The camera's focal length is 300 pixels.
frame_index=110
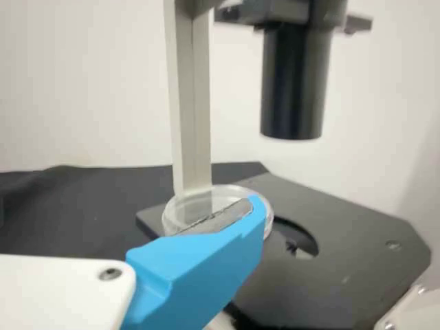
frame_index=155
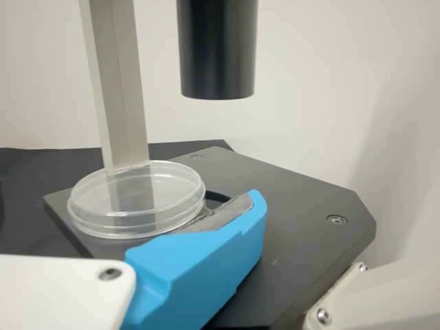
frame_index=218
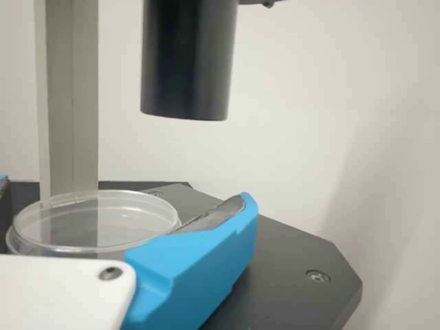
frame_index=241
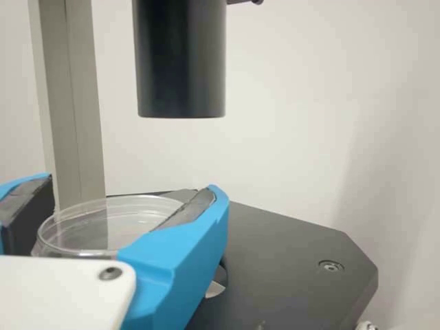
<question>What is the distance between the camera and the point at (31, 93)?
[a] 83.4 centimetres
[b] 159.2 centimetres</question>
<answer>[a] 83.4 centimetres</answer>
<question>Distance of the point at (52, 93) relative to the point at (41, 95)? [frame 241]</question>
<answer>1.2 centimetres</answer>
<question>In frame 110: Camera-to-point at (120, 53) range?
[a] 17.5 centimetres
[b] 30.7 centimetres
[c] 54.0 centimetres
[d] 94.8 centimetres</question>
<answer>[d] 94.8 centimetres</answer>
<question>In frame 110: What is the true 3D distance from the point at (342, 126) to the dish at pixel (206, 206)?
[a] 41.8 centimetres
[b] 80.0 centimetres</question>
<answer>[b] 80.0 centimetres</answer>
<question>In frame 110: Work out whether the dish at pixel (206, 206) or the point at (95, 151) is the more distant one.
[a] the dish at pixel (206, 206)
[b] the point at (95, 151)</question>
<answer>[b] the point at (95, 151)</answer>
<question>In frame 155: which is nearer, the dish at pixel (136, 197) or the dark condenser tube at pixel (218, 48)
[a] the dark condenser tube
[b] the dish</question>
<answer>[a] the dark condenser tube</answer>
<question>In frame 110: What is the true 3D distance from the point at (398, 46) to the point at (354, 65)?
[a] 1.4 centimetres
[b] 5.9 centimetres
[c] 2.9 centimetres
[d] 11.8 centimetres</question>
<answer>[d] 11.8 centimetres</answer>
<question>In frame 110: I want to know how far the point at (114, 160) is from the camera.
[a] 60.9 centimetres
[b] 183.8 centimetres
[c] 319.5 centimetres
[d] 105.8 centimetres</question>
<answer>[d] 105.8 centimetres</answer>
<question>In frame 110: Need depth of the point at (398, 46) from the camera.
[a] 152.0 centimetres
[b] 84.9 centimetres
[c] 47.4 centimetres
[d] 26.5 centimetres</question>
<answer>[b] 84.9 centimetres</answer>
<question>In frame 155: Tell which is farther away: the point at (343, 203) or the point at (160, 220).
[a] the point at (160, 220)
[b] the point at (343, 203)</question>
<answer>[b] the point at (343, 203)</answer>
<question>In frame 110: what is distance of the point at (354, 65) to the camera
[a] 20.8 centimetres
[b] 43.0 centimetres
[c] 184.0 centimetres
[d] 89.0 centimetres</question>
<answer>[d] 89.0 centimetres</answer>
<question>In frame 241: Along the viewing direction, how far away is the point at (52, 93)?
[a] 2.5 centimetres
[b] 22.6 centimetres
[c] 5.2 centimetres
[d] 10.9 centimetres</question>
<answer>[b] 22.6 centimetres</answer>
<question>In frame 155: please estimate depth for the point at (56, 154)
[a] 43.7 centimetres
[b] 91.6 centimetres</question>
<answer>[b] 91.6 centimetres</answer>
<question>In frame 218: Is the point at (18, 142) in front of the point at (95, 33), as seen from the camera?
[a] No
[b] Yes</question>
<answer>[a] No</answer>
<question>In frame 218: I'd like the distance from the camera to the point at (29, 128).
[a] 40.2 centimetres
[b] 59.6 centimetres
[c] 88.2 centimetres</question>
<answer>[c] 88.2 centimetres</answer>
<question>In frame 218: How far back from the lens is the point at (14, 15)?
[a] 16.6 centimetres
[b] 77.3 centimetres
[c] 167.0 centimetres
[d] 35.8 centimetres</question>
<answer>[b] 77.3 centimetres</answer>
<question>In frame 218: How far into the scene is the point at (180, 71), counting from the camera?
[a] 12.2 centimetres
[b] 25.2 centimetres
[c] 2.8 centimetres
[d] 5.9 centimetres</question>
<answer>[a] 12.2 centimetres</answer>
